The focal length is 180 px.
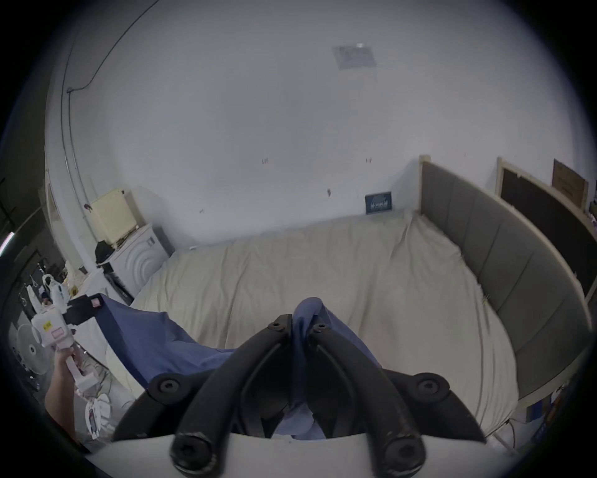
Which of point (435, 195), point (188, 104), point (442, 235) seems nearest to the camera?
point (442, 235)

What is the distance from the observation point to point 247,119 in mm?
866

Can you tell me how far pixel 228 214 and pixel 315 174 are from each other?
69.3cm

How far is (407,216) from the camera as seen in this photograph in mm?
864

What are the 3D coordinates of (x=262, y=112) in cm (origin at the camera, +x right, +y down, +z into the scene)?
(-20.8, -73.1, 83.8)

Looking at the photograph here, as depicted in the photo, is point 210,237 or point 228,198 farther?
point 210,237

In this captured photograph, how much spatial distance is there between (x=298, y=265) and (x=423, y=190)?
820 mm

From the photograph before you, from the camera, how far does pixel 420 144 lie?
31.48 inches

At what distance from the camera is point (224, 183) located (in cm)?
111.1

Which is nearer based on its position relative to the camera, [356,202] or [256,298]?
[256,298]

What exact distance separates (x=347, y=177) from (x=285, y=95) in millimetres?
605

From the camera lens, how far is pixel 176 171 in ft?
3.570

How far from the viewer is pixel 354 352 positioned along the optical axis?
6.6cm

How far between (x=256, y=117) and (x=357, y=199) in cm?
79.9

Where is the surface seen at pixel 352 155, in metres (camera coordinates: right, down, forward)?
(0.313, -0.487, 0.920)

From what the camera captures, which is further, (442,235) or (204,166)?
(204,166)

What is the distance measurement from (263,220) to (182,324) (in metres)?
0.844

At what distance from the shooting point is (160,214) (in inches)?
52.49

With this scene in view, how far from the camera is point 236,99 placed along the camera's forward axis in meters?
0.794

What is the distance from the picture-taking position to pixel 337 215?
45.00 inches

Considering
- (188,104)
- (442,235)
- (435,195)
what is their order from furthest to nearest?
(188,104)
(435,195)
(442,235)

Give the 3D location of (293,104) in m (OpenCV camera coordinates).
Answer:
(-0.025, -0.748, 0.798)

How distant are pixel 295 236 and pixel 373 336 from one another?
28.37 inches
